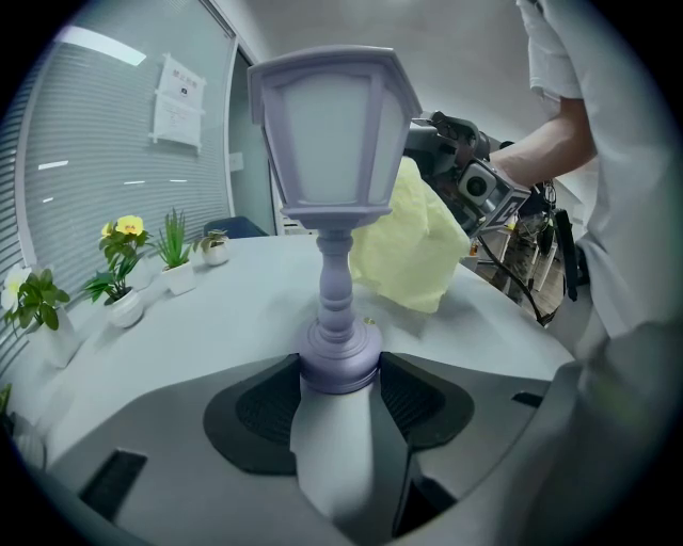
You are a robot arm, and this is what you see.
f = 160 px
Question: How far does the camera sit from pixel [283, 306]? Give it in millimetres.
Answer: 187mm.

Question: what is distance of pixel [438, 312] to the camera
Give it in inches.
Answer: 6.9in.

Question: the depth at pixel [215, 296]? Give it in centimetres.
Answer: 19.9cm.

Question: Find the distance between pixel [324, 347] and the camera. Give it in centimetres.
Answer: 9.3cm.

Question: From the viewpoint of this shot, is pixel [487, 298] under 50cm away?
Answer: Yes.

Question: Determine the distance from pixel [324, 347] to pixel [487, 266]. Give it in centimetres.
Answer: 313.9cm.

